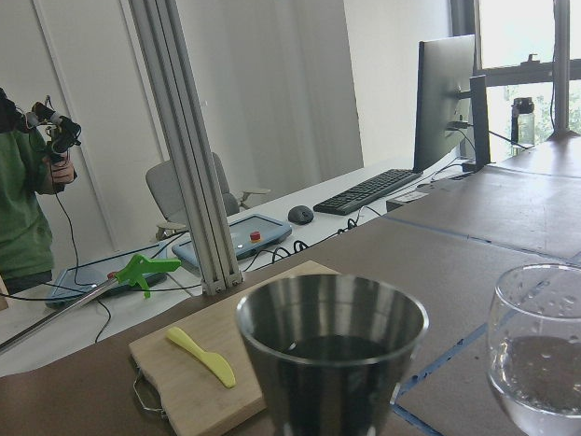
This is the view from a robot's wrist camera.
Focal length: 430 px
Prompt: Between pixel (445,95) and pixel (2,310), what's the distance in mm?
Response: around 1284 mm

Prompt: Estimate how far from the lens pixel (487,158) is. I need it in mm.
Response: around 1245 mm

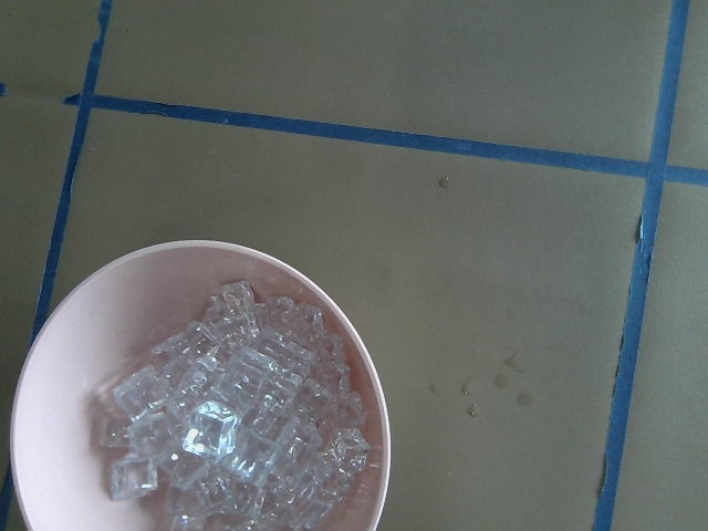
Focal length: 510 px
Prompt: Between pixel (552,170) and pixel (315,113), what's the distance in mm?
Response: around 164 mm

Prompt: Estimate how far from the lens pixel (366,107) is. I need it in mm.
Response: around 354 mm

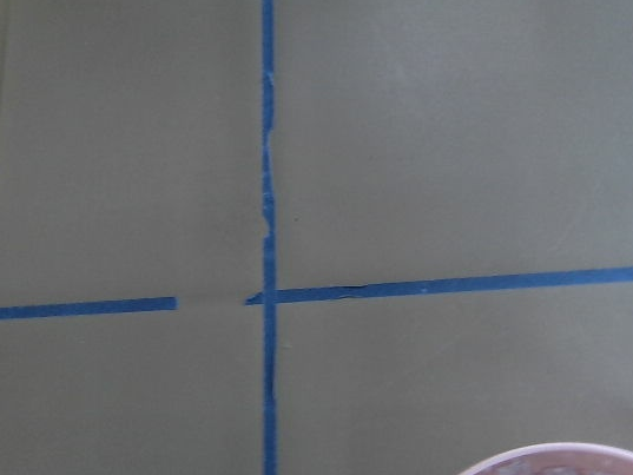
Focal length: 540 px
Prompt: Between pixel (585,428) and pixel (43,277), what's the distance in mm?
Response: around 415 mm

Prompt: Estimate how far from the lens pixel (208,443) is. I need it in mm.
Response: around 390 mm

